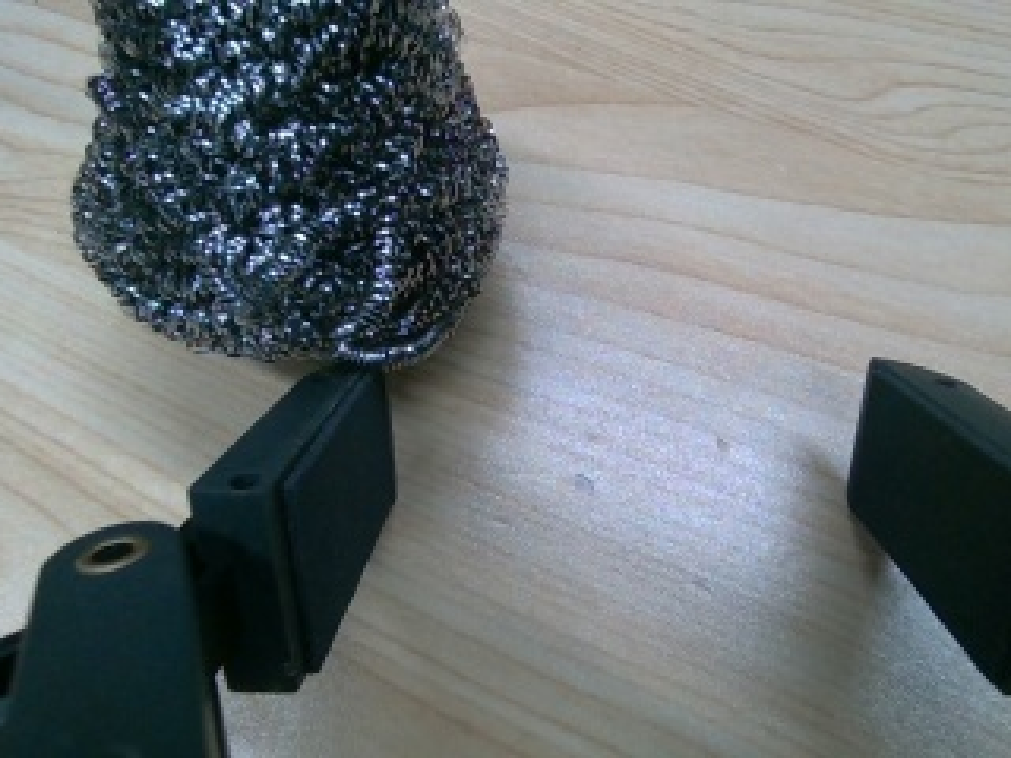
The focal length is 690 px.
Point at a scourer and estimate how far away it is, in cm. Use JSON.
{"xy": [285, 197], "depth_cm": 7.8}
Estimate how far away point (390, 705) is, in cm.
9.4
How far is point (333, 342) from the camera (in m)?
0.081
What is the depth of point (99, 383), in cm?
11.7
